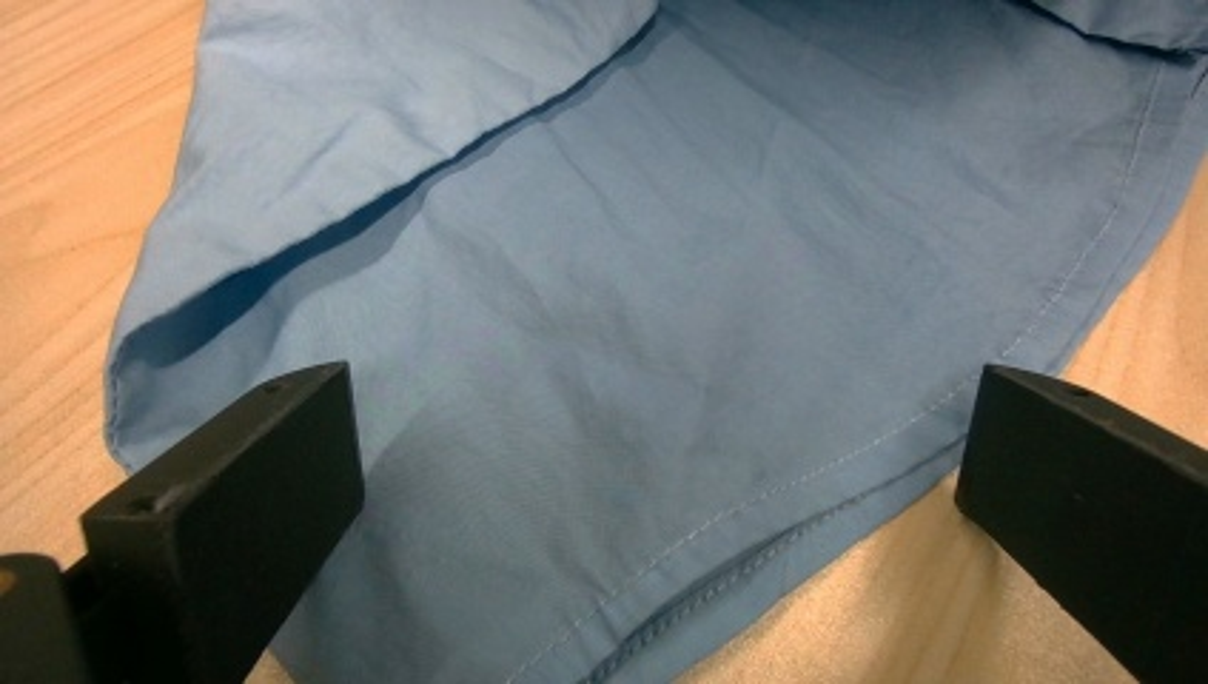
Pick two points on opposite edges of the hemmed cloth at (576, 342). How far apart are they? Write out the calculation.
True span ≈ 15.3 cm
Edge pixels: (112, 342), (1078, 342)
Apparent span = 1078 − 112 = 966 px
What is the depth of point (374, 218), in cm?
11.6
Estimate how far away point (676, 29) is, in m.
0.144
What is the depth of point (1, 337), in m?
0.108
